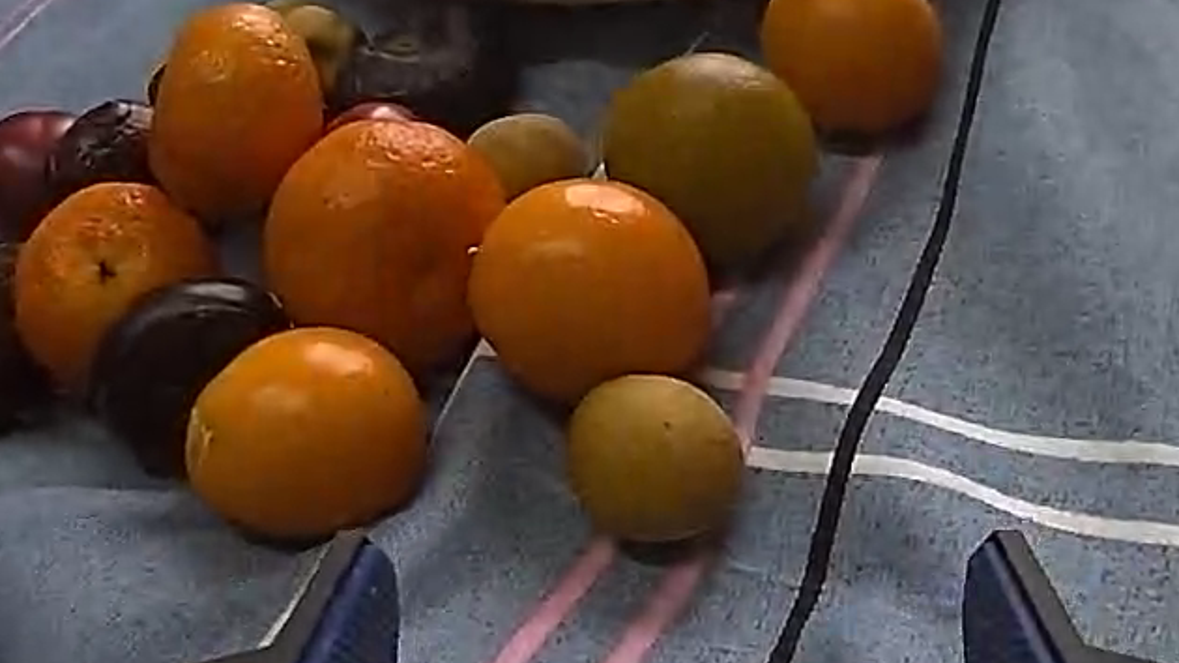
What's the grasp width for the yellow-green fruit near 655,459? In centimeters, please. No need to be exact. 3 centimeters.
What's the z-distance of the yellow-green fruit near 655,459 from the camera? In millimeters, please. 165 millimeters.
